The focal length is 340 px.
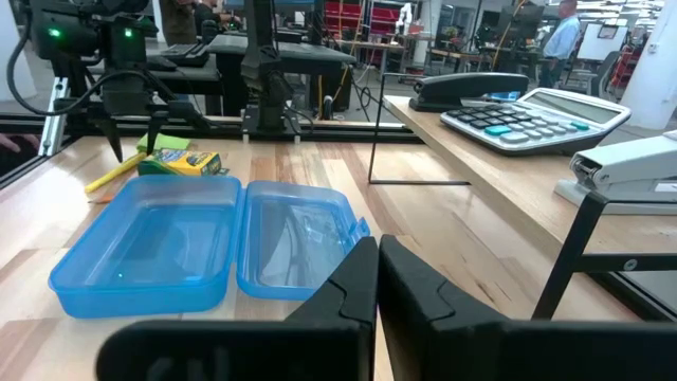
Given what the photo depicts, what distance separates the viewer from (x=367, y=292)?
0.068 metres

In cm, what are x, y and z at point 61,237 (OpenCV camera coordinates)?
(-31.2, 5.1, 37.6)

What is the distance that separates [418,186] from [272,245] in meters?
0.303

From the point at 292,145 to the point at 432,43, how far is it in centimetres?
403.3

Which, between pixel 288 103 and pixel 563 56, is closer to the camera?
pixel 288 103

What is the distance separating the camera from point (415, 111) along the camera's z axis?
0.449 meters

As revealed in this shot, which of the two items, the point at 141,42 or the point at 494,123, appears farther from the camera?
the point at 141,42

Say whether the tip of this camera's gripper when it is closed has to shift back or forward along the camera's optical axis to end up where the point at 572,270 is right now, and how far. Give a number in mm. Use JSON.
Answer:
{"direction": "forward", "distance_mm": 71}

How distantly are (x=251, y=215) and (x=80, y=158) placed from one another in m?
0.357

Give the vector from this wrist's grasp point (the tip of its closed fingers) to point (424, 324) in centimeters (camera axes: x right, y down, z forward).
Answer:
(0.4, 0.5, -5.0)

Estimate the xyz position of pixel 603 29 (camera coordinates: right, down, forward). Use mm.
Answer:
(3280, -2047, 4263)

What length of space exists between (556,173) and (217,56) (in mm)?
1043

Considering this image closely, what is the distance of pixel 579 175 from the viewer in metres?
0.232

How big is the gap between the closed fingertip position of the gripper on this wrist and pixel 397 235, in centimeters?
35.0

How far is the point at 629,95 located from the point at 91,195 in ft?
19.479

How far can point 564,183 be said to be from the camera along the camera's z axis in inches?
9.49

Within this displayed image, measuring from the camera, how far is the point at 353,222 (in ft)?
1.419

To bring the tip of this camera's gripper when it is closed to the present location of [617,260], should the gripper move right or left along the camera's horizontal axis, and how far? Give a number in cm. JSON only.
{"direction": "right", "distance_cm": 13.8}

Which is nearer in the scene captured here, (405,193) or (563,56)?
(405,193)

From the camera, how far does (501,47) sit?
4055mm

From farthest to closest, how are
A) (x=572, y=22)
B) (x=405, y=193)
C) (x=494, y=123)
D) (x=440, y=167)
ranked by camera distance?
(x=572, y=22), (x=440, y=167), (x=405, y=193), (x=494, y=123)

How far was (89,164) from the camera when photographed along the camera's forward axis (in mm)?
554

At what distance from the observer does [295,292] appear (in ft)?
0.985

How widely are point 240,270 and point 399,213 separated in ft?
0.860

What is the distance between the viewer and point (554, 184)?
0.261 metres

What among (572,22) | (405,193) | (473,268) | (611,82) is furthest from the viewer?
(611,82)

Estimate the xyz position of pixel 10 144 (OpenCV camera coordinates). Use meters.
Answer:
(-0.570, -0.081, 0.581)
